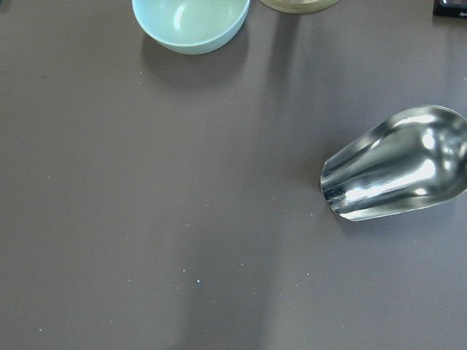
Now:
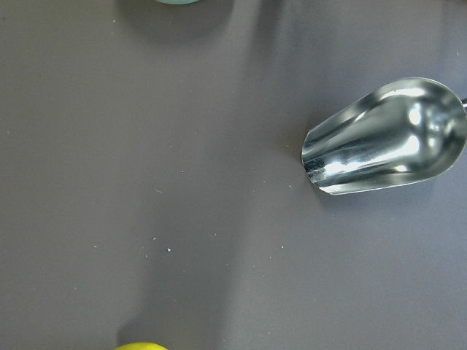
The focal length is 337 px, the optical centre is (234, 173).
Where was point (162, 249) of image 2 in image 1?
[191, 280]
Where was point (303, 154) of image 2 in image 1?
[322, 183]
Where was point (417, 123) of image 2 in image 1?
[431, 147]
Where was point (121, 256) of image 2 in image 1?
[153, 289]
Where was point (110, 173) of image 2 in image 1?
[141, 209]
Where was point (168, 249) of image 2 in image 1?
[198, 280]
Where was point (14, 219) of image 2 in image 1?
[54, 257]
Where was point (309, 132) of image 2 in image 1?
[326, 162]
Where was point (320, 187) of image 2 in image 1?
[341, 214]
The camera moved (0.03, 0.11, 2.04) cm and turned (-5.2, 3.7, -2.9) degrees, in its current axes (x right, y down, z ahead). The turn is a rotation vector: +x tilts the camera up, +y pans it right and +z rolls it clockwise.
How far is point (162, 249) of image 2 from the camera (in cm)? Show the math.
Match in image 1: (191, 280)
Lens distortion: small
With the camera's turn undone = (191, 280) rotated by (5.2, -3.7, 2.9) degrees = (165, 245)
Shift in y = 245 - 249 = -4 px, too small to triangulate
Depth by eye ≈ 35.4 cm
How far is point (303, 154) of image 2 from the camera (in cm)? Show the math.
Match in image 1: (322, 183)
Lens distortion: small
With the camera's turn undone = (322, 183) rotated by (5.2, -3.7, 2.9) degrees = (299, 156)
Shift in x = 299 - 303 = -4 px, too small to triangulate
Depth by eye ≈ 34.7 cm
